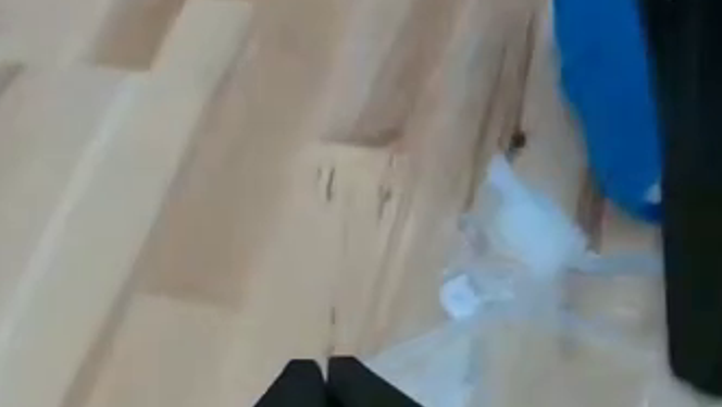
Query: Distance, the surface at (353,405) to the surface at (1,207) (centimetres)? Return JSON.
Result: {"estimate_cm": 26.7}
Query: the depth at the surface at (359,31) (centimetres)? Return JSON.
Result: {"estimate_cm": 33.9}
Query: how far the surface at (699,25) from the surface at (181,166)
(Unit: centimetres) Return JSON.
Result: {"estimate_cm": 21.2}
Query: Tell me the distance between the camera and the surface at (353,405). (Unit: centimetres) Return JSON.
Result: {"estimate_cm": 8.5}
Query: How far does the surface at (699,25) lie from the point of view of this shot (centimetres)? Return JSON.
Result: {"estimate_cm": 14.1}
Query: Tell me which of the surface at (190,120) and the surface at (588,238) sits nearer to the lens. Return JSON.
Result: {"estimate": "surface at (588,238)"}
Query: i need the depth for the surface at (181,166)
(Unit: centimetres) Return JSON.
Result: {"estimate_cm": 30.1}
